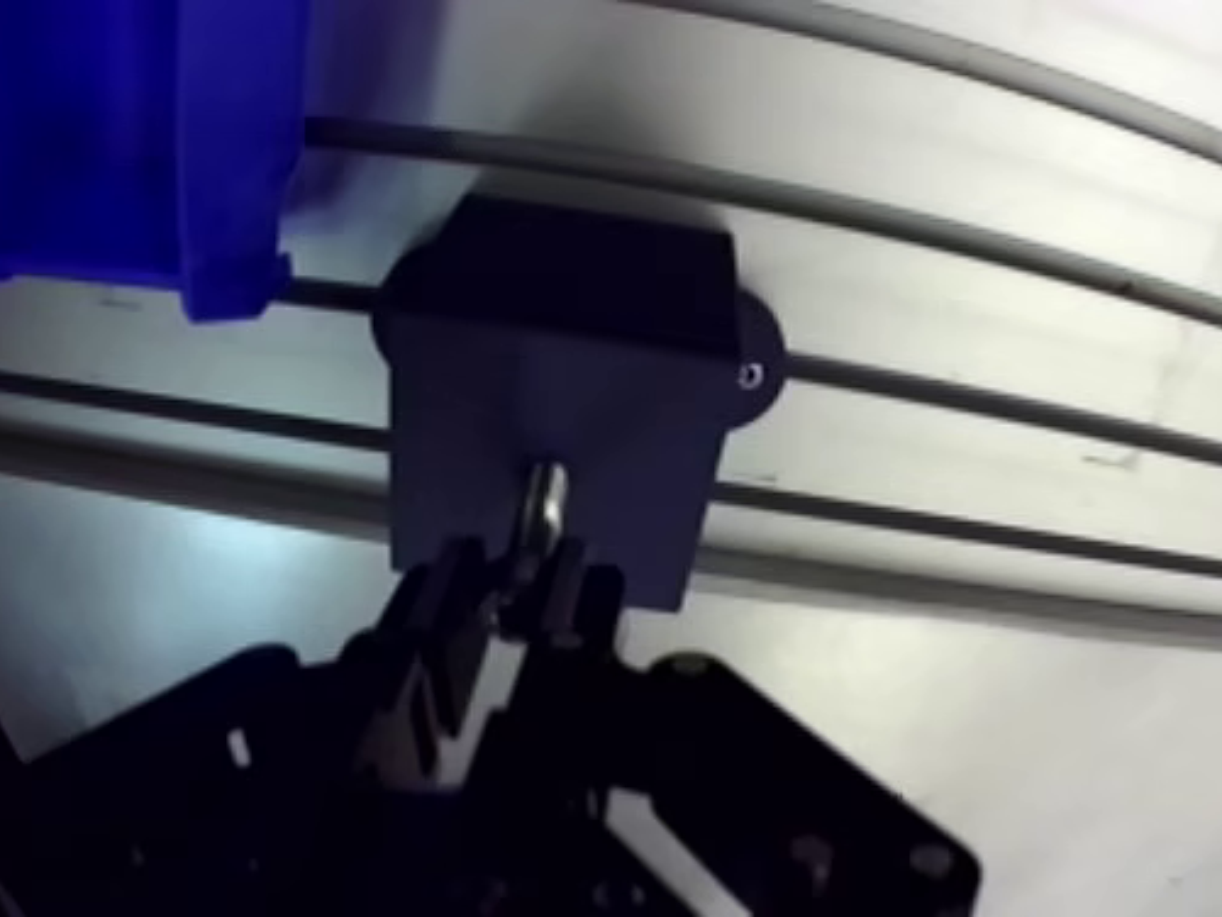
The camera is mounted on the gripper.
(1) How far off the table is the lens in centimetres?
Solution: 24.1 cm.
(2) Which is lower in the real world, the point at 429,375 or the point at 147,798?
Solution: The point at 429,375.
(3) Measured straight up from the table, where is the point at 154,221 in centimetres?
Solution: 2.1 cm.
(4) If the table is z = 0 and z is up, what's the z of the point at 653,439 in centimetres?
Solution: 6.9 cm.
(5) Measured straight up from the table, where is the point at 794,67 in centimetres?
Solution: 0.0 cm.
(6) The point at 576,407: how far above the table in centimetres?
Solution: 6.9 cm.
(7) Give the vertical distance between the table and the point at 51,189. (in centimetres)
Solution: 1.6 cm.
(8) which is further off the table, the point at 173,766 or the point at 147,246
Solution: The point at 173,766.
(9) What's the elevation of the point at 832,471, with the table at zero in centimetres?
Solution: 0.0 cm.
